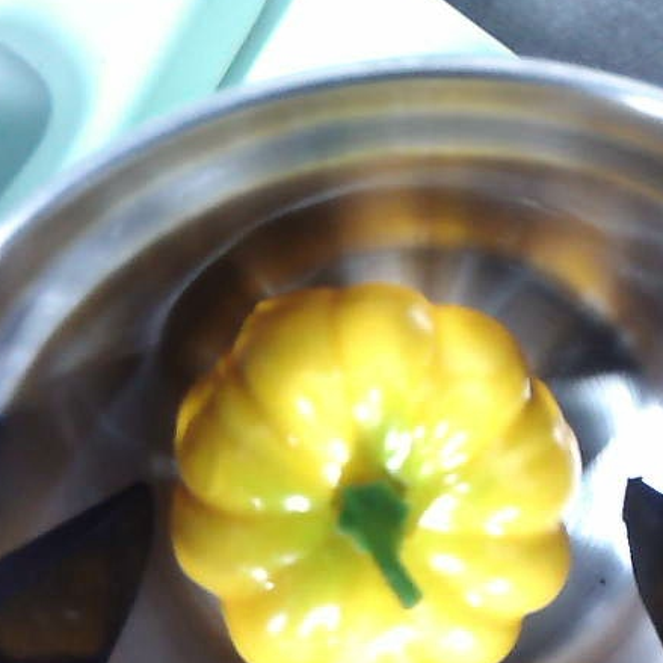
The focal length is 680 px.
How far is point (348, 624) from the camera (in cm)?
11.3
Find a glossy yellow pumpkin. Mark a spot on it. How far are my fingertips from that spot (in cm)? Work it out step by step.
Where the fingertips would meet: at (393, 502), depth ≈ 12.3 cm
Glossy yellow pumpkin: at (373, 567), depth ≈ 11.5 cm
Ahead = object depth - fingertip depth = 11.5 - 12.3 = -0.8 cm
Right of the fingertips ≈ -0.3 cm
Down from the fingertips ≈ 0.9 cm
Distance = √(ahead² + right² + down²) = √((-0.8)² + (-0.3)² + 0.9²) = 1.2 cm
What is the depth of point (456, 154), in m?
0.11
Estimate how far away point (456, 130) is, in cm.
10.2
